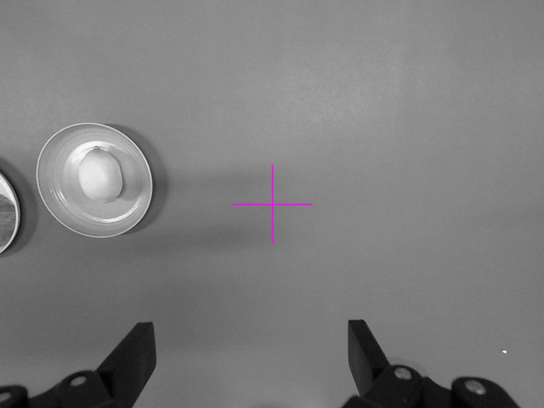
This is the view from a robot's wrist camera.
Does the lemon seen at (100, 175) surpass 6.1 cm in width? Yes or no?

Yes

